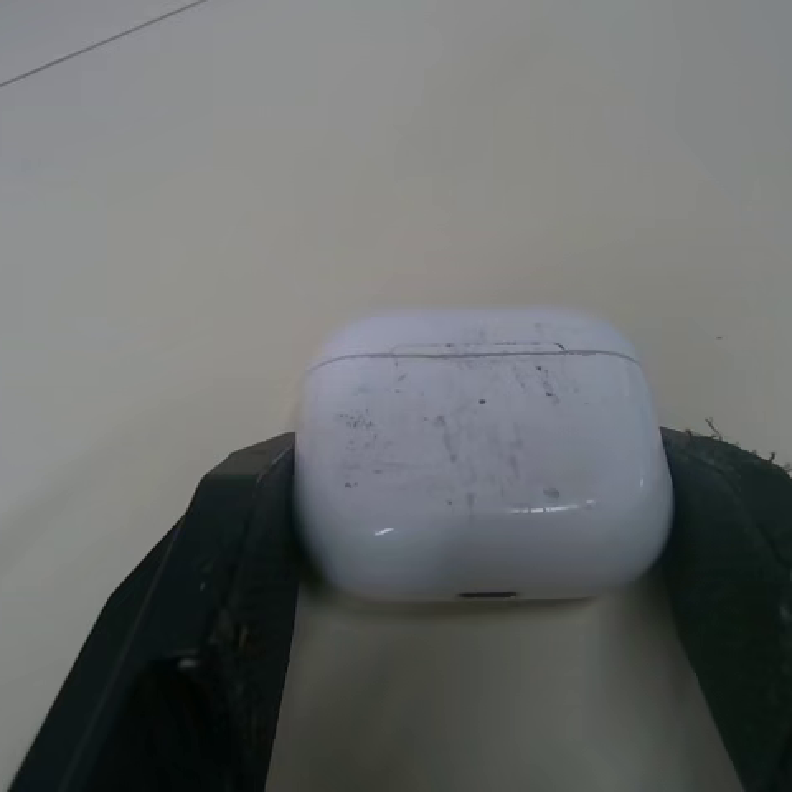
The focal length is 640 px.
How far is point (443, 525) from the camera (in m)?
0.08
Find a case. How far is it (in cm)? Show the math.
Position in the image: (484, 472)
Edges: (295, 460), (663, 450)
Size in the image = sqrt((663 - 295)^2 + (460 - 450)^2) = 368 px
Physical size: about 4.8 cm
Depth = focal length * physical size / size in the image = 640 * 4.8 / 368 = 8.3 cm
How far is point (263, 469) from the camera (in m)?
0.08
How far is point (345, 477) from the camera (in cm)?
8.0
